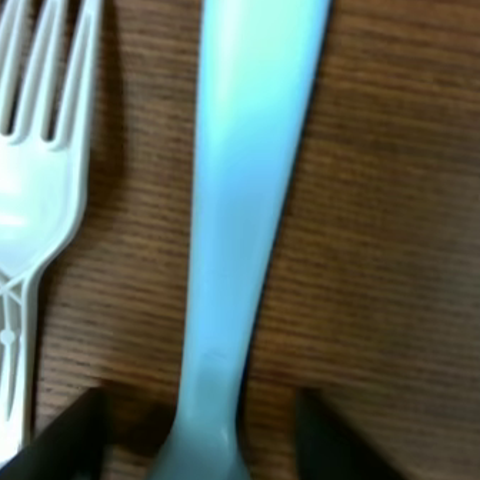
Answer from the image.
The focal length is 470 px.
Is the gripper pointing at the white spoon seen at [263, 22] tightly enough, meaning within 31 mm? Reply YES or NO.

NO.

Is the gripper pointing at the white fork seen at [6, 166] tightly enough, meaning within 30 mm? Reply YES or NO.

NO.

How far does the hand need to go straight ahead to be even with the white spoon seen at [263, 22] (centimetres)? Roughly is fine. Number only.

2

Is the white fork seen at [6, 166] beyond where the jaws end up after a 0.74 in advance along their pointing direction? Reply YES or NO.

NO.

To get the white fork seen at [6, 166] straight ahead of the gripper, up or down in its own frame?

up

